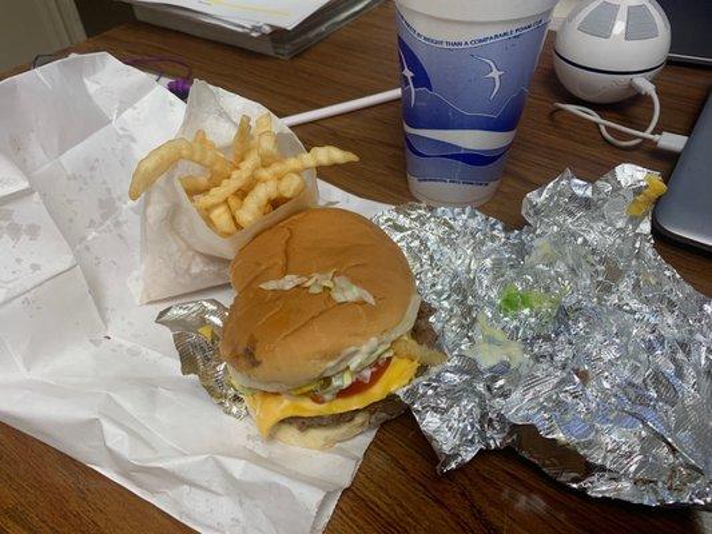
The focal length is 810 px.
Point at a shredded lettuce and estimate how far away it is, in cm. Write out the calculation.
Position in the image: (321, 283)
Endpoints: (261, 283), (372, 295)
Span in pixels = √((372 − 261)² + (295 − 283)²) = 112 px
Physical span ≈ 6.3 cm
Depth = focal length × physical span ÷ span in pixels = 810 × 6.3 ÷ 112 = 45.6 cm
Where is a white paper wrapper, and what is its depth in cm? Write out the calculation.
Position in the image: (181, 223)
Endpoints: (162, 298), (250, 100)
Span in pixels = √((250 − 162)² + (298 − 100)²) = 217 px
Physical span ≈ 14.4 cm
Depth = focal length × physical span ÷ span in pixels = 810 × 14.4 ÷ 217 = 53.8 cm
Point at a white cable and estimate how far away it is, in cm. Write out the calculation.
Position in the image: (641, 136)
Endpoints: (555, 104), (687, 138)
Span in pixels = √((687 − 555)² + (138 − 104)²) = 136 px
Physical span ≈ 9.7 cm
Depth = focal length × physical span ÷ span in pixels = 810 × 9.7 ÷ 136 = 57.8 cm
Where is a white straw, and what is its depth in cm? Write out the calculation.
Position in the image: (342, 108)
Endpoints: (283, 122), (400, 92)
Span in pixels = √((400 − 283)² + (122 − 92)²) = 121 px
Physical span ≈ 9.6 cm
Depth = focal length × physical span ÷ span in pixels = 810 × 9.6 ÷ 121 = 64.3 cm
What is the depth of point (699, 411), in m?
0.431
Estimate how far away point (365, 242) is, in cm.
49.0
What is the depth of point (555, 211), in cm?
51.8
